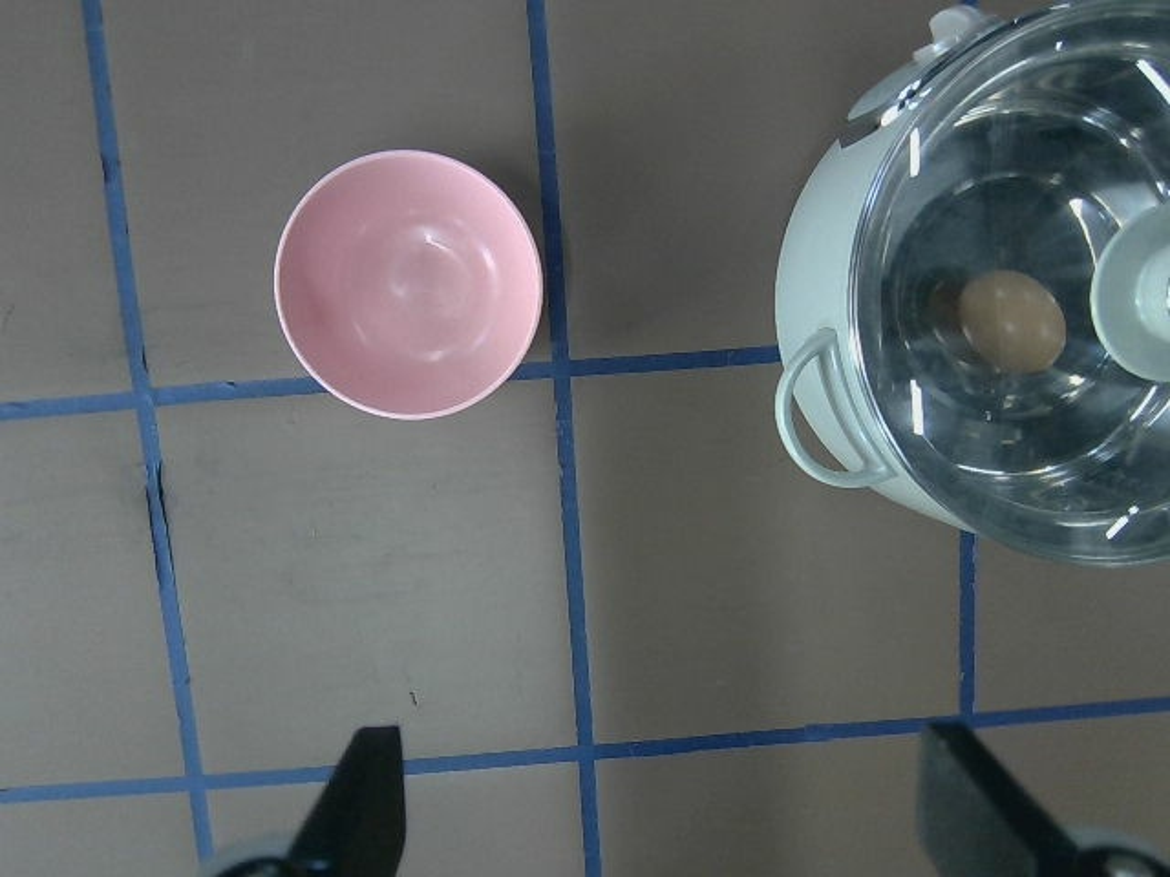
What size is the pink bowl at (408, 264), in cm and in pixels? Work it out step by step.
Actual size ≈ 13.3 cm
Edges: (312, 188), (503, 379)
Size in the image = √((503 - 312)² + (379 - 188)²) = 270 px
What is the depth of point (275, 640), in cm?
50.6
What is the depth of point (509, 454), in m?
0.495
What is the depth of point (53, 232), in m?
0.469
